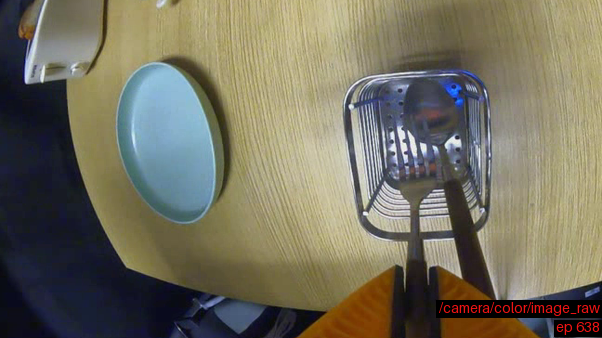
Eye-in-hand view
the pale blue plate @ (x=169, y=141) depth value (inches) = 14.1
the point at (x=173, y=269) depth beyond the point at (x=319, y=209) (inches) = 7.5
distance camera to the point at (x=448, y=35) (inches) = 7.9
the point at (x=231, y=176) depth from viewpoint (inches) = 13.2
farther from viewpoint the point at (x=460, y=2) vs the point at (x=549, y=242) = point at (x=549, y=242)
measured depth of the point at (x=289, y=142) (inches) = 11.5
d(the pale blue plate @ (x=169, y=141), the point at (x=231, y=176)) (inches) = 4.1
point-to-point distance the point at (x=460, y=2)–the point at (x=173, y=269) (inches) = 23.6
